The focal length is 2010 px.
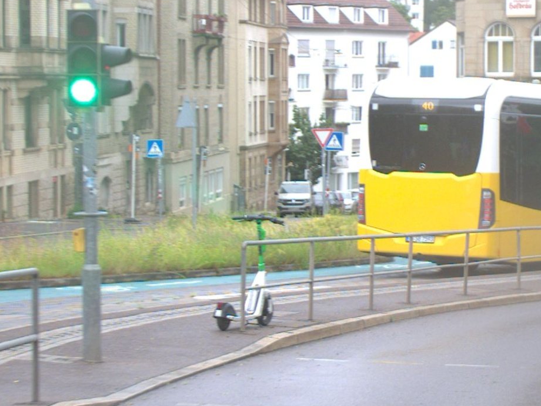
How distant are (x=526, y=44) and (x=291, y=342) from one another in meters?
50.0

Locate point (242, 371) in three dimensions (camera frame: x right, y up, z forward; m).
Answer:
(-0.24, -1.43, 17.27)

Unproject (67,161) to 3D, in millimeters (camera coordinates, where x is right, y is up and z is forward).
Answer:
(-7289, 1468, 72325)

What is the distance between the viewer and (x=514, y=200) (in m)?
32.8

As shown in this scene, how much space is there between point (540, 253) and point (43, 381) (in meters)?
19.3

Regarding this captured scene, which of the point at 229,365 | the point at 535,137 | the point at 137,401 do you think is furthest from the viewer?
the point at 535,137

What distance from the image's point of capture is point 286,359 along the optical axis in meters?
18.5

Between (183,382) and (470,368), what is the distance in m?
2.97

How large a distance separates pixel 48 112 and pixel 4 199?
7.26m

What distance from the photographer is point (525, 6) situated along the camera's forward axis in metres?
68.0

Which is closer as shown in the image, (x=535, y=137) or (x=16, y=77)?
(x=535, y=137)

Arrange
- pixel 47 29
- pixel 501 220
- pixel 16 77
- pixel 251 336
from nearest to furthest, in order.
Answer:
1. pixel 251 336
2. pixel 501 220
3. pixel 16 77
4. pixel 47 29

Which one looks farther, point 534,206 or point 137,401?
point 534,206

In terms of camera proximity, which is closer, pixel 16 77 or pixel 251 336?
pixel 251 336

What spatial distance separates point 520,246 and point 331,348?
1350 cm

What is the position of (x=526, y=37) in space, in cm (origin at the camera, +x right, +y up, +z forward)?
(864, 555, 6820)

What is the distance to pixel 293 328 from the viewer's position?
68.3 ft

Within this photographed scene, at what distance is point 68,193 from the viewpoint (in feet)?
237

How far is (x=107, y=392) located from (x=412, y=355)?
205 inches

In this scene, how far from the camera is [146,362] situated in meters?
17.1

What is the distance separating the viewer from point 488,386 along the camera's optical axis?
16.1 meters

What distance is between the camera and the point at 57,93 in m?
68.3

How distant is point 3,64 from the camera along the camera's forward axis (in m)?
64.3
